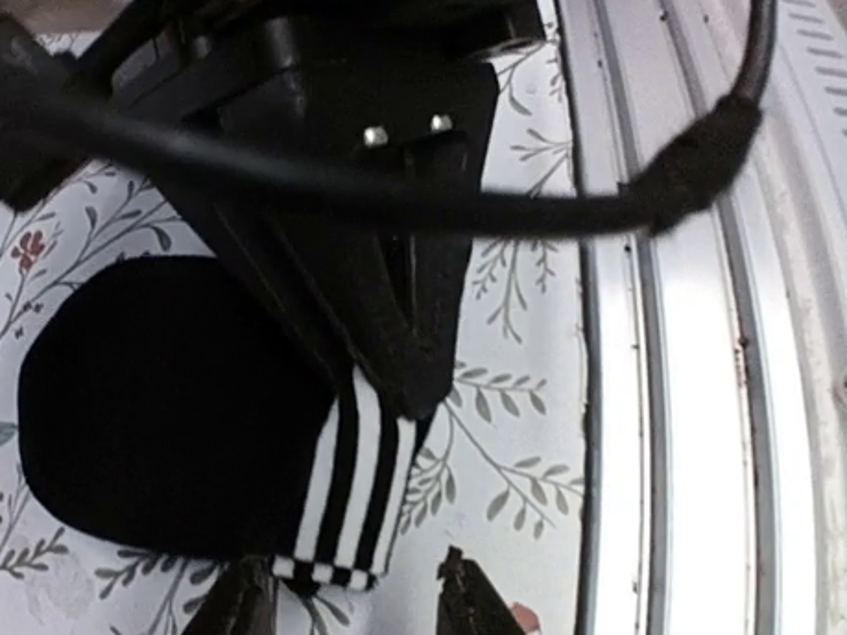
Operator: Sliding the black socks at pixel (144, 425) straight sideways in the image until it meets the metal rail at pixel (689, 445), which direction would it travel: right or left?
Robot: right
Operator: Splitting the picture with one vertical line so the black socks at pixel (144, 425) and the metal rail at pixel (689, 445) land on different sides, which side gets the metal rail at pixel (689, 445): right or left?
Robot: right
